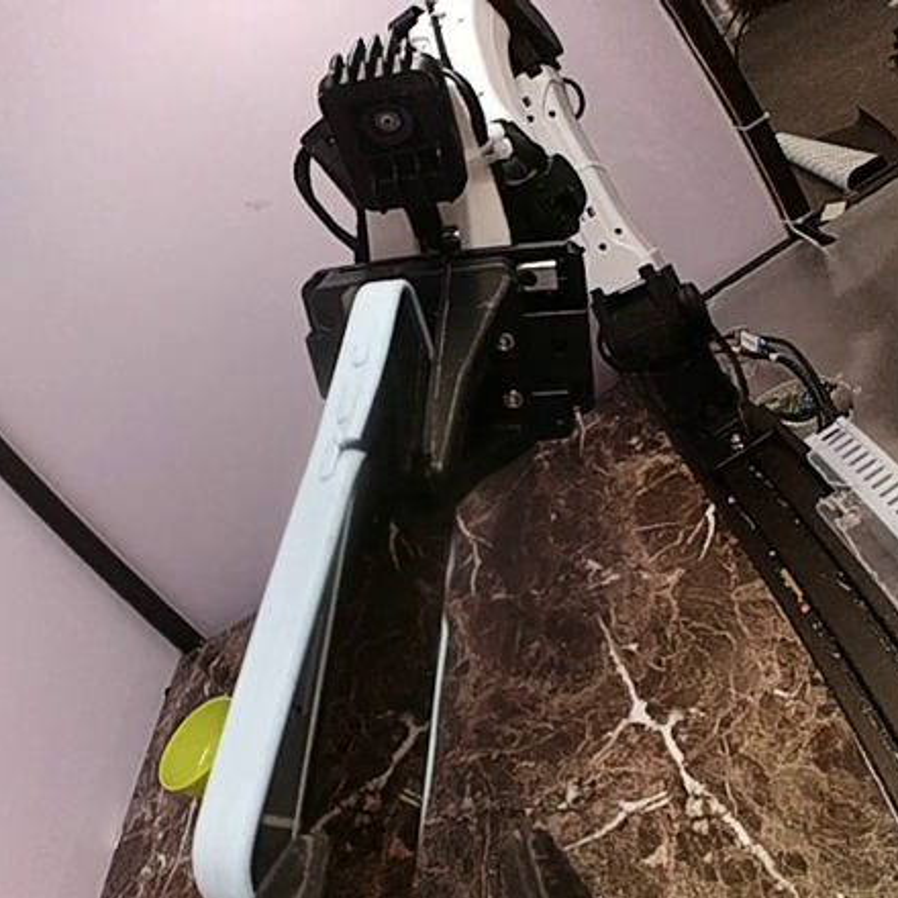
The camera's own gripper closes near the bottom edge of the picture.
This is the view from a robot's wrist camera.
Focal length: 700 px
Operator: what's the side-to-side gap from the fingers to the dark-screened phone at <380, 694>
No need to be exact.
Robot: left by 7mm
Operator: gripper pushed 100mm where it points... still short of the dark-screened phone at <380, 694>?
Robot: no
